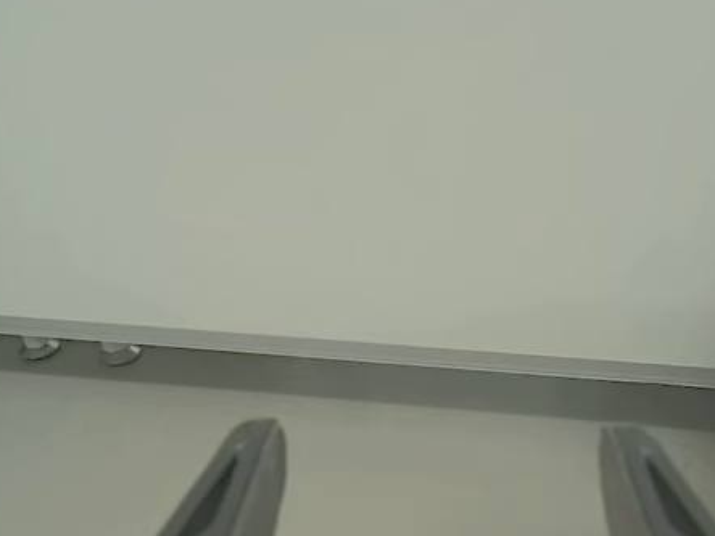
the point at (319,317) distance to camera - 66.4 cm.
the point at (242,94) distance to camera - 58.5 cm.
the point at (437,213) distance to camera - 59.6 cm.
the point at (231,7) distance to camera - 55.8 cm.
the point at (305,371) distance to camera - 76.9 cm.
